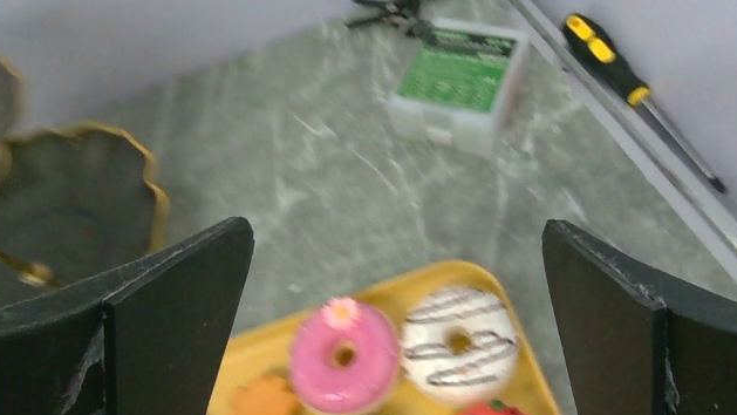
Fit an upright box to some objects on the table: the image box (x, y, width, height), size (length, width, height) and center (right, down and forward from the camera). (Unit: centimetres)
1. clear plastic box: [387, 19, 143, 139], [10.5, 8.8, 4.4], [7.8, -9.4, 40.2] cm

